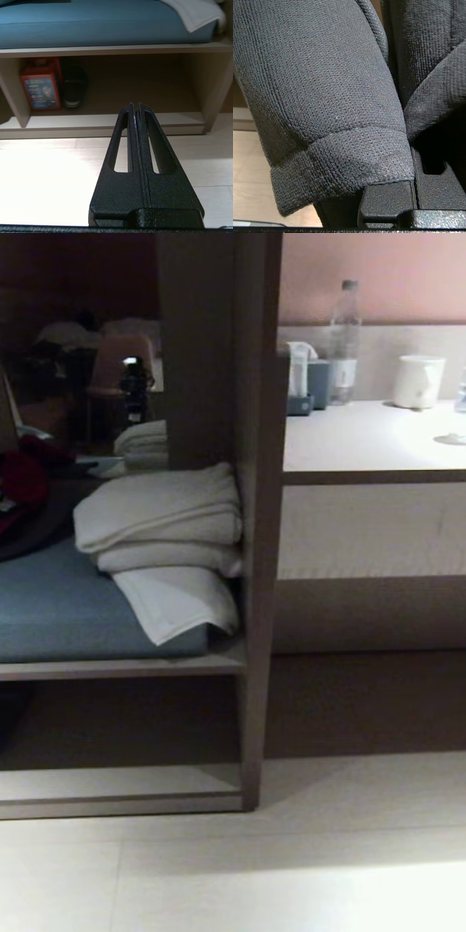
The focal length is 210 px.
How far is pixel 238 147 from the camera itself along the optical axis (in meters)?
0.968

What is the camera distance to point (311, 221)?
71.0 cm

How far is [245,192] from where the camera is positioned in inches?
32.28

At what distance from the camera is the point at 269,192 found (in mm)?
812

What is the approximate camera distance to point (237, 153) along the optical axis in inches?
37.26

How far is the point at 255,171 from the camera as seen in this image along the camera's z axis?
881 millimetres

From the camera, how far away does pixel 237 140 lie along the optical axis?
0.997 metres

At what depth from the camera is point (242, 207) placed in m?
0.781
